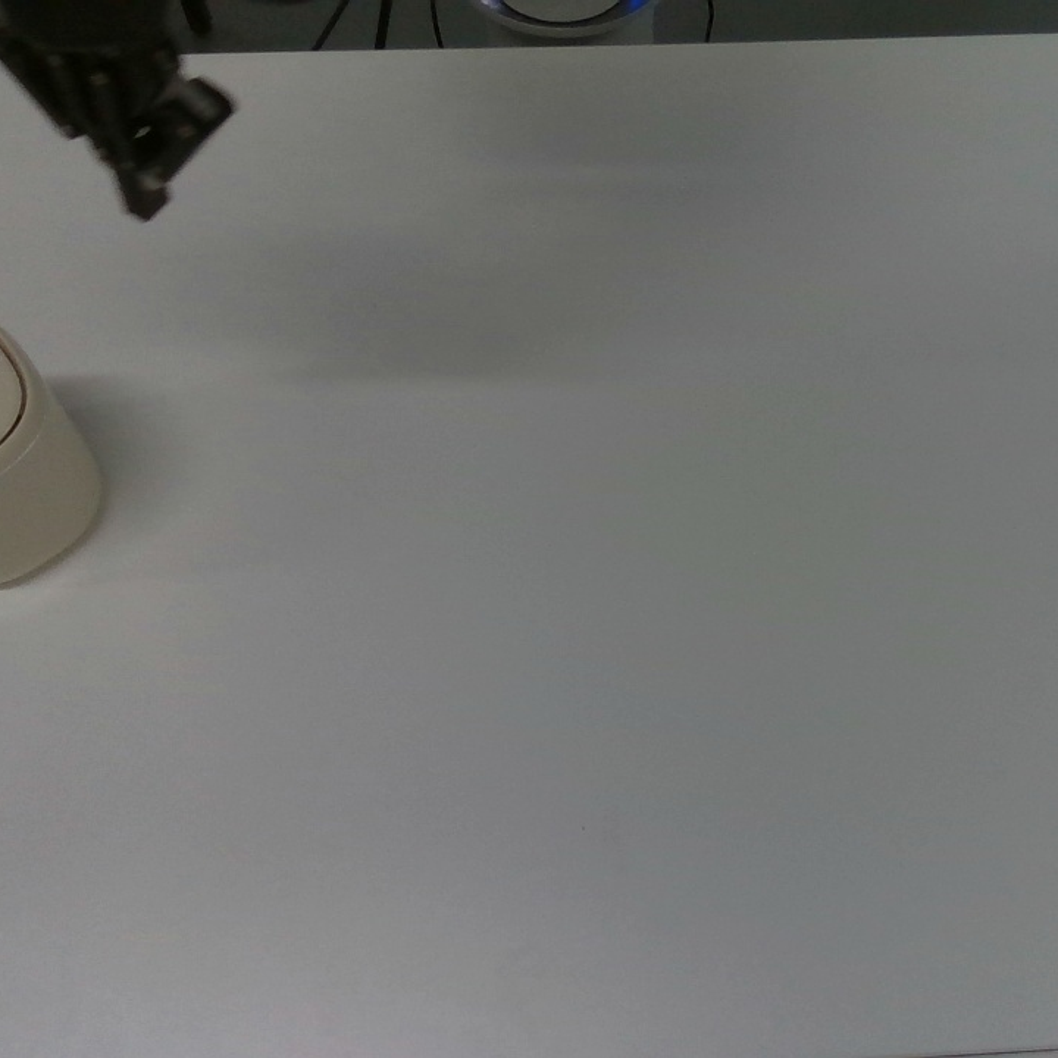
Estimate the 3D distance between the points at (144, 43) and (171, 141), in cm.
5.0
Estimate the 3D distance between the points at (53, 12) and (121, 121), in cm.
7.5
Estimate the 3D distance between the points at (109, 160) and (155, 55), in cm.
8.7
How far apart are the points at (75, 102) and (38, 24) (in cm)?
6.8
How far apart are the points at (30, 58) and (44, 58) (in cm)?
3.8
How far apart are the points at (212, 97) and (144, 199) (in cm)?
9.1
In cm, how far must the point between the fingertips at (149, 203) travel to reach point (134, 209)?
1.0
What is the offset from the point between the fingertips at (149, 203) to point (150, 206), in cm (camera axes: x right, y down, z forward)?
0.6, 0.5, -1.2
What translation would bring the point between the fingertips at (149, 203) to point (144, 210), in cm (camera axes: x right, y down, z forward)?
0.3, 0.7, -1.4
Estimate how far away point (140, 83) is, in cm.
59.3
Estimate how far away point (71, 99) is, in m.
0.62
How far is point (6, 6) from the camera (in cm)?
55.0
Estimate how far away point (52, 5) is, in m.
0.54
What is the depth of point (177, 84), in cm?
59.8
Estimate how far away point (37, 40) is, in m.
0.56
